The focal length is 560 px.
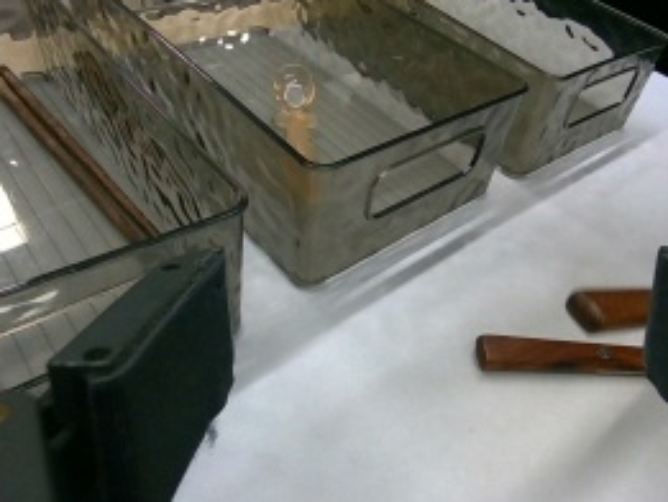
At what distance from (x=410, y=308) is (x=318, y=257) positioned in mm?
53

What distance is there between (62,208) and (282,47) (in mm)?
232

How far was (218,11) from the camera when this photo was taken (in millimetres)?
444

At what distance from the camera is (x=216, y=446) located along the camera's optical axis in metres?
0.219

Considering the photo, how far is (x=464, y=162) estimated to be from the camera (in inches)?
13.79

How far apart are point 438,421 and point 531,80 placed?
20.8 centimetres

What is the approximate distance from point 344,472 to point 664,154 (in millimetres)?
359

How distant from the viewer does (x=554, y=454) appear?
226 millimetres

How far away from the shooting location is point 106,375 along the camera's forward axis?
6.7cm

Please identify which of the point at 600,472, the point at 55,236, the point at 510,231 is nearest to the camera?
the point at 600,472

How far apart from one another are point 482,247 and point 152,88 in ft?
0.675

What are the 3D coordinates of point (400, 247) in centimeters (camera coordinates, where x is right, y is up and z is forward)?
(3.8, 0.2, 30.6)

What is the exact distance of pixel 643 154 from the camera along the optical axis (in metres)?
0.405

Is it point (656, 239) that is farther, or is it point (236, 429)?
point (656, 239)

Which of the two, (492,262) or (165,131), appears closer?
(165,131)

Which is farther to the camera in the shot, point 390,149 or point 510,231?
point 510,231

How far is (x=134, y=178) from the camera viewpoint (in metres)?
0.306

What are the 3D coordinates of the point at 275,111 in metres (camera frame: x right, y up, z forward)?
(-0.039, 0.096, 0.385)

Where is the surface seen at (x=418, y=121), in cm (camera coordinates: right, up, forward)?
(5.9, 8.9, 37.6)

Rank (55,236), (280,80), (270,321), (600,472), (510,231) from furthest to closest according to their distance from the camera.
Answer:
(280,80), (510,231), (55,236), (270,321), (600,472)

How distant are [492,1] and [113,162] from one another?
36.4 cm

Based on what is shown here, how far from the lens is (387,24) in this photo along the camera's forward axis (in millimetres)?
364

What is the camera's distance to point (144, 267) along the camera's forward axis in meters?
0.192
